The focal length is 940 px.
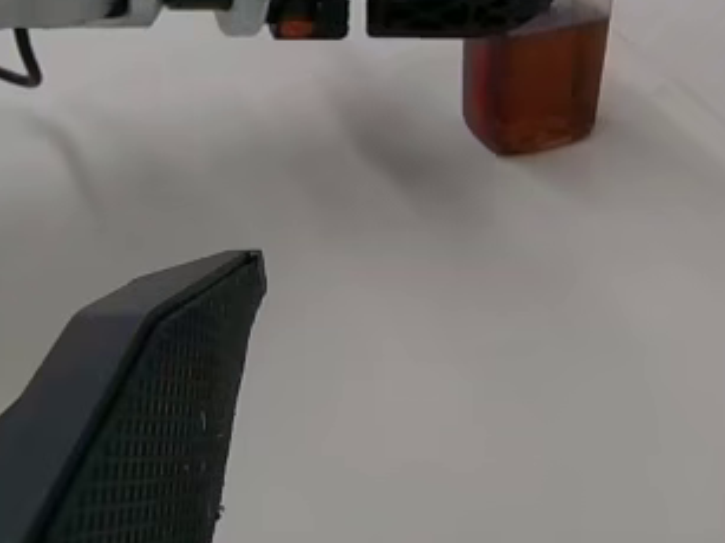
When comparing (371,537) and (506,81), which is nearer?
(371,537)

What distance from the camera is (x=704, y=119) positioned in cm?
41.7

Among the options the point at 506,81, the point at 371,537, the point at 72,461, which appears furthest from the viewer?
the point at 506,81

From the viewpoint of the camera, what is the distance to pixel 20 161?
40.5 cm

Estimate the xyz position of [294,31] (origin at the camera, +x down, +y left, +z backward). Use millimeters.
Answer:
(-94, 26, -367)

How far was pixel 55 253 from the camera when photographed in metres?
0.356

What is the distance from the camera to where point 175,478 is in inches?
3.16

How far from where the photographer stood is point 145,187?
1.257 ft

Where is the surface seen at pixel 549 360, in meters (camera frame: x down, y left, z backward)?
(0.029, -0.061, -0.302)

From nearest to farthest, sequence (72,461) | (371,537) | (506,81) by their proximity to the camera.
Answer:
(72,461), (371,537), (506,81)

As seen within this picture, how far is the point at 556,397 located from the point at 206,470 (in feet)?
0.711

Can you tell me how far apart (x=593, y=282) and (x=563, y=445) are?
0.250 ft

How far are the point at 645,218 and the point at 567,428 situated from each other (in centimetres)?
11.6

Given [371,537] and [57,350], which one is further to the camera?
[371,537]

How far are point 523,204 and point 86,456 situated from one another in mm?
316

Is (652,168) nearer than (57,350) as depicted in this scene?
No

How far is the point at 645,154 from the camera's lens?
1.296ft

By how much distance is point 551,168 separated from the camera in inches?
15.30

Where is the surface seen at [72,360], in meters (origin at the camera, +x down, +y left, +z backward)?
(0.007, 0.022, -0.076)

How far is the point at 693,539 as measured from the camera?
0.818 feet

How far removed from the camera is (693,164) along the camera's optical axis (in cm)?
38.9

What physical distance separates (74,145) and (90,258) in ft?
0.266

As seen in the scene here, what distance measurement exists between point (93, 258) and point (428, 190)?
129mm
